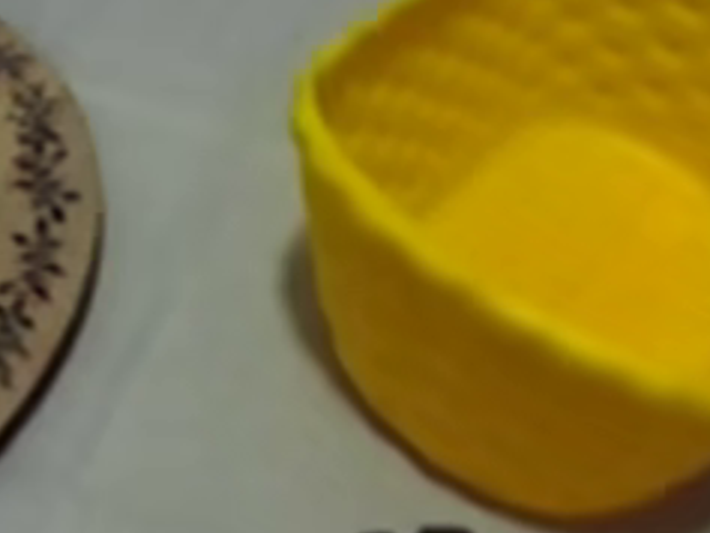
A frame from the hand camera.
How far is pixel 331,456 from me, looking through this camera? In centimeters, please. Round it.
about 38 cm

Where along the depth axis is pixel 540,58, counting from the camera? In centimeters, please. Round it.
about 46 cm

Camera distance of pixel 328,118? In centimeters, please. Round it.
about 36 cm

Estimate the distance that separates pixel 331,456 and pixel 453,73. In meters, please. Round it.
about 0.15 m

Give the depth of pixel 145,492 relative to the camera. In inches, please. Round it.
about 14 in

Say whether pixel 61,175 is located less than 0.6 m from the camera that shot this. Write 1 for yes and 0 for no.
1

